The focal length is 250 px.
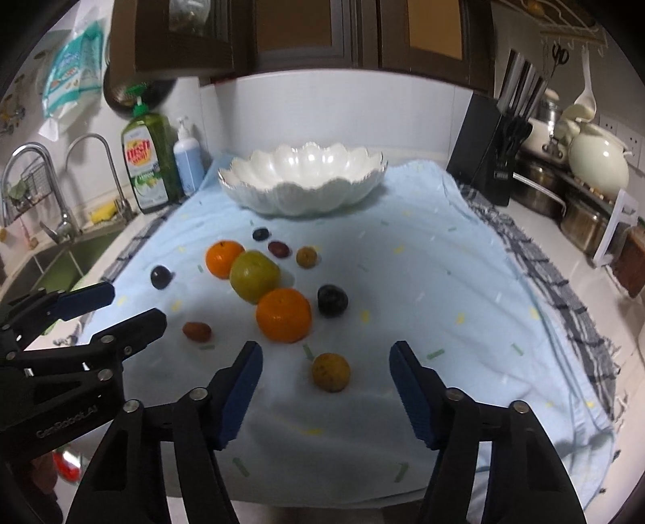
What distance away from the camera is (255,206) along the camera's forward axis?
0.326 meters

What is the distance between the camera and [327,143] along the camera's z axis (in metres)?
0.504

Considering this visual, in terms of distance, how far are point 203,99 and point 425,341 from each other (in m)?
0.602

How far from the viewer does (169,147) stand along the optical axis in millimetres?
391

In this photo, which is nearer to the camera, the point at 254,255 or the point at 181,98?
the point at 254,255

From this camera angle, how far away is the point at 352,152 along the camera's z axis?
455 mm

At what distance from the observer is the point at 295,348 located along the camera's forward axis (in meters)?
0.188

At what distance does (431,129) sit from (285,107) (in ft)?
1.133

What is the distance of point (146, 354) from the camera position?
0.574 feet

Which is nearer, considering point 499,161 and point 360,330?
point 360,330

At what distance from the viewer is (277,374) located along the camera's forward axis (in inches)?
6.73

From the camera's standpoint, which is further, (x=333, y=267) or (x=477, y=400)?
(x=333, y=267)

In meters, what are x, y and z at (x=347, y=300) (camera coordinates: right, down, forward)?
(0.018, 0.020, 0.213)

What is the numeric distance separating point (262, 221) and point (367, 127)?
342 millimetres

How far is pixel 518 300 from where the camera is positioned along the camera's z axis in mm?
213

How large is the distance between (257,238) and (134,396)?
0.236m

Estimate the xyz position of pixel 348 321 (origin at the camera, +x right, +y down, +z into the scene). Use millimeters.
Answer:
(19, 37, 209)

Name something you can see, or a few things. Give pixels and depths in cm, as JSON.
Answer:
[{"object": "white bowl", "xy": [302, 177], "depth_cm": 47.8}, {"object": "blue cloth", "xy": [464, 282], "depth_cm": 23.9}, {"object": "small brown fruit", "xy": [331, 372], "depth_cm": 15.7}]
